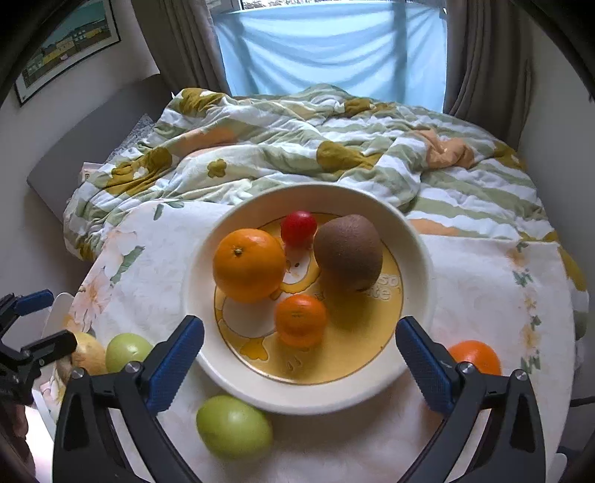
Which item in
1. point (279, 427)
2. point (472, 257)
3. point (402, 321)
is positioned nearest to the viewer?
point (402, 321)

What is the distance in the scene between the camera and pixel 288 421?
0.134 m

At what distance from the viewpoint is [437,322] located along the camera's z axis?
158mm

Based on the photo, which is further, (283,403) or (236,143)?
(236,143)

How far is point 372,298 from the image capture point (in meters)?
0.174

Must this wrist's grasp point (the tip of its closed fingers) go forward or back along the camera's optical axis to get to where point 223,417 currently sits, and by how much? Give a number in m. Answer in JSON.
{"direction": "back", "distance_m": 0.027}

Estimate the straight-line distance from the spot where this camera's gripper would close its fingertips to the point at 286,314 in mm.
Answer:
19

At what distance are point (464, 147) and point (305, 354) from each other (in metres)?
0.768

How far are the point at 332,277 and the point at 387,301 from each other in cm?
5.1

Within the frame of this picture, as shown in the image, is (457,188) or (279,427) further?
(457,188)

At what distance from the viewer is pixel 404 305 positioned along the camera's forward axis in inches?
6.34

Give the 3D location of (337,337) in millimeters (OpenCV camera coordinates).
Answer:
(30, 62, 162)

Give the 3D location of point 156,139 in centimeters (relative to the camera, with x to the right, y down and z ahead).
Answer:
(-64.4, -52.3, 79.5)

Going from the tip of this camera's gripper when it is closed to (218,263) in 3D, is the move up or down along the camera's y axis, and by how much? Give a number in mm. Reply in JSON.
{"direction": "up", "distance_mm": 29}

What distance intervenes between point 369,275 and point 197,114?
1.000 metres

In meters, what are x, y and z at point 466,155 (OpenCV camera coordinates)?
(0.535, -0.315, 0.529)

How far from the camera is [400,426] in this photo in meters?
0.118

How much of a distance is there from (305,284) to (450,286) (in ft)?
0.440

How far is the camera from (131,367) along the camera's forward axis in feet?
0.200

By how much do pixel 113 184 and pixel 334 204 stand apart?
93.8cm

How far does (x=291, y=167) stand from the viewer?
0.597 m

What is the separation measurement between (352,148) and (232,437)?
725 millimetres

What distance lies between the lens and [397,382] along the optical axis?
138mm

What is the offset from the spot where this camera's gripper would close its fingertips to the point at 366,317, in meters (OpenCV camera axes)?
(0.052, 0.012, 0.037)

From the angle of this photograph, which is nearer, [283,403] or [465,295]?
[283,403]

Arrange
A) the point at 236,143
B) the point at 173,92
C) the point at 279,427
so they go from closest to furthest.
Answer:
1. the point at 279,427
2. the point at 236,143
3. the point at 173,92

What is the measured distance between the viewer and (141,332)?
0.619ft
